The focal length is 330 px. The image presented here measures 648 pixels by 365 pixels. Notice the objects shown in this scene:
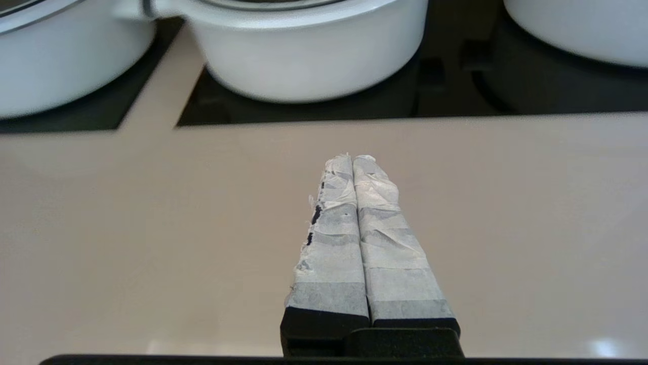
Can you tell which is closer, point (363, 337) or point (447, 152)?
point (363, 337)

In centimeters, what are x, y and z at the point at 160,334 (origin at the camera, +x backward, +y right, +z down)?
(-26.6, -13.4, 12.0)

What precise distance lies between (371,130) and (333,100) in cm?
7.0

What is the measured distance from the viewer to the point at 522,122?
36.4 cm

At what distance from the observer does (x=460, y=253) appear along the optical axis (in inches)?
11.12

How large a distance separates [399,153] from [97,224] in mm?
325

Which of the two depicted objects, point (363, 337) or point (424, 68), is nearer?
point (363, 337)

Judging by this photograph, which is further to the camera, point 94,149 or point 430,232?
point 94,149

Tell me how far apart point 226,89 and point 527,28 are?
41.8 cm

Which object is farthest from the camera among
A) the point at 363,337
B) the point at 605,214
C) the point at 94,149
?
the point at 94,149

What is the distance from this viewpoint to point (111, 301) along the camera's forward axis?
0.941 ft

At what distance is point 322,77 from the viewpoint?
0.367 m

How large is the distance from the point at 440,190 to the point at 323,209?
242 mm

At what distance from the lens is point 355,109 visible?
1.322ft

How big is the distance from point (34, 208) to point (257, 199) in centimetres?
25.5

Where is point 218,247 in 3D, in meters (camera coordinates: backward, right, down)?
(-0.310, -0.100, 0.057)

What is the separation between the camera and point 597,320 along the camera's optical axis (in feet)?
0.788

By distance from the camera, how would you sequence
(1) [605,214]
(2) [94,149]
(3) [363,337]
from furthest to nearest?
(2) [94,149], (1) [605,214], (3) [363,337]

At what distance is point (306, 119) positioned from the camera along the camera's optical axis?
0.401 m

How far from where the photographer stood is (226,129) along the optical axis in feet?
1.332

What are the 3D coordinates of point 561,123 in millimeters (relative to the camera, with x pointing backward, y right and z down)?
(-356, 258, -69)

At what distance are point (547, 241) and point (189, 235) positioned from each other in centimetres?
32.6

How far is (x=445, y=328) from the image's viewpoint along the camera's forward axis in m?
0.070
